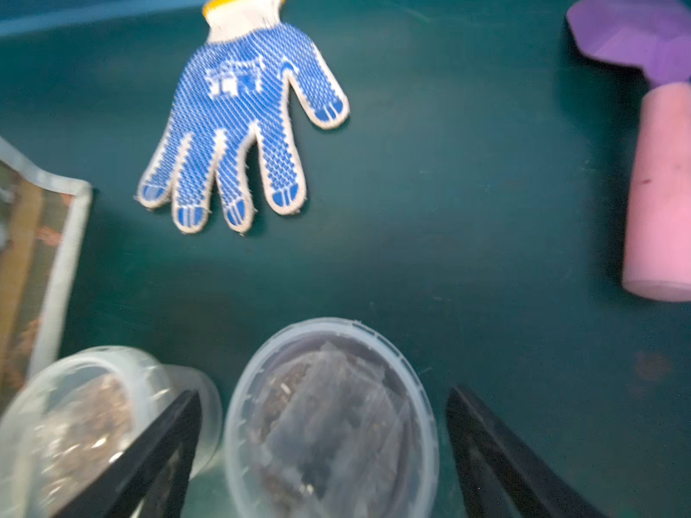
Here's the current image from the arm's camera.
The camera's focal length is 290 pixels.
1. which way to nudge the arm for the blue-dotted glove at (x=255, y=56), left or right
left
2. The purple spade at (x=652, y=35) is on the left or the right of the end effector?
right
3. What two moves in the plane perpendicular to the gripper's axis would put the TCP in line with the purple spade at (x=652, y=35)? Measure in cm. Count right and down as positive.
20.0, -11.7
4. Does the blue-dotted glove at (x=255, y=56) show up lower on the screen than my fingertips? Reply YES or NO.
NO
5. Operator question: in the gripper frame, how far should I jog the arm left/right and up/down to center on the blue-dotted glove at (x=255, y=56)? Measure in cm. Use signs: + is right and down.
-5.4, -11.4
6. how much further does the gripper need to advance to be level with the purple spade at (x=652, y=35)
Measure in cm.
14.8
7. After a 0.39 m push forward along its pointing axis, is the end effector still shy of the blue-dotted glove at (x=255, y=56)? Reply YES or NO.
NO
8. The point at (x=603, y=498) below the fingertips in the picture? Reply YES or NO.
YES
